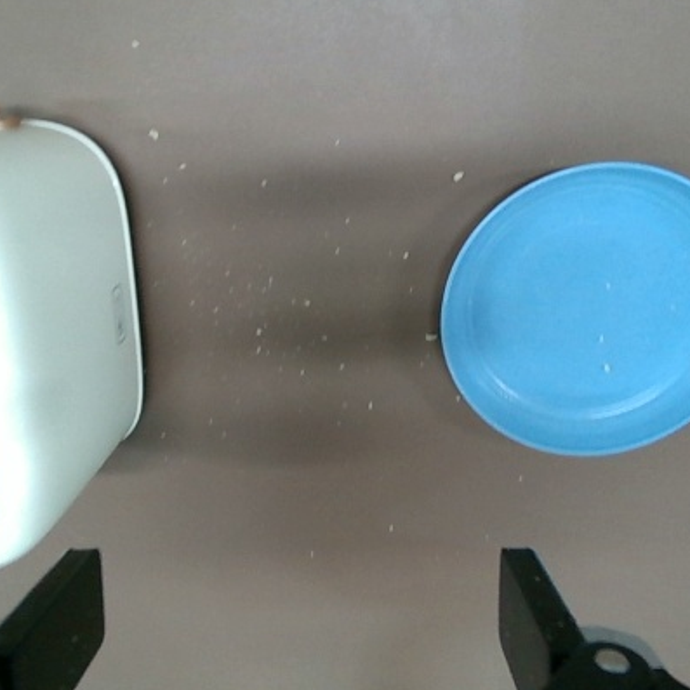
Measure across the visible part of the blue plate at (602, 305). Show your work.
Physical size ≈ 19.7 cm
Edges: (600, 164), (600, 454)
Size in pixels = 454 − 164 = 290 px
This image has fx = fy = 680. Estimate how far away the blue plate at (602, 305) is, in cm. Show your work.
Depth = focal length × physical size / size in pixels = 680 × 19.7 / 290 = 46.2 cm
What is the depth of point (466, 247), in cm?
41.8
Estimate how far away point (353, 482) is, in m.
0.51
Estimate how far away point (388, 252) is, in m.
0.45
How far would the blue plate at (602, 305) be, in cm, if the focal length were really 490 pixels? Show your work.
Depth = focal length × physical size / size in pixels = 490 × 19.7 / 290 = 33.3 cm
